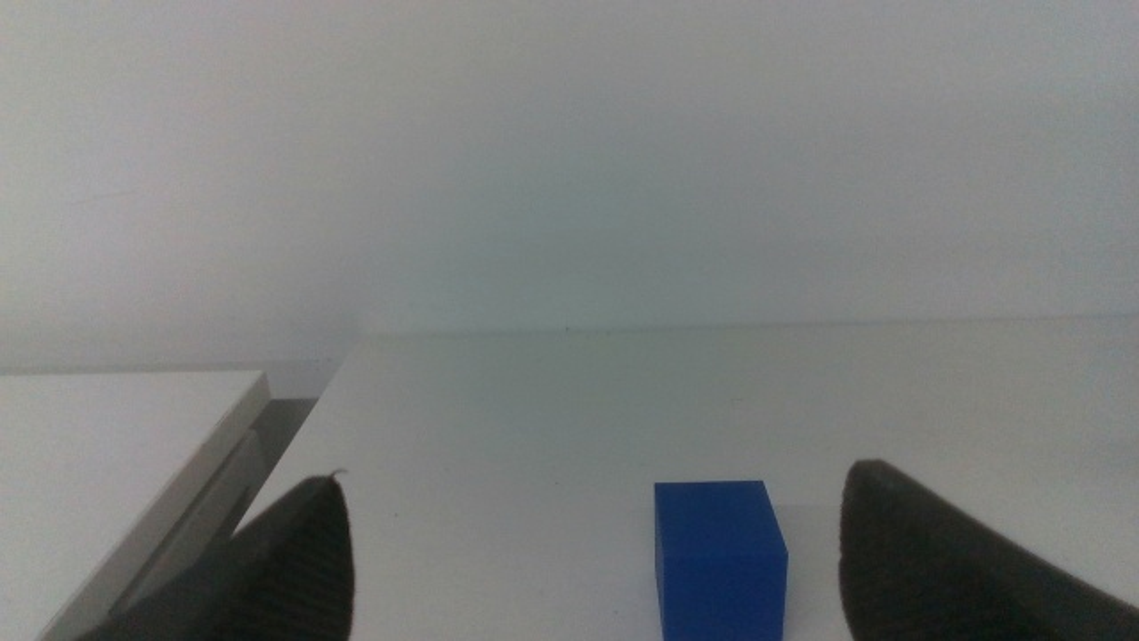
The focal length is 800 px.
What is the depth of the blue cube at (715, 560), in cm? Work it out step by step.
Real span ≈ 5.1 cm
Edge pixels: (655, 560), (787, 560)
Span in pixels = 787 - 655 = 132 px
Depth = focal length · real span / span in pixels = 800 · 5.1 / 132 = 30.9 cm
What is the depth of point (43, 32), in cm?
57.0
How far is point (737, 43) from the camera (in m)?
0.55
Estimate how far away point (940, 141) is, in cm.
57.5
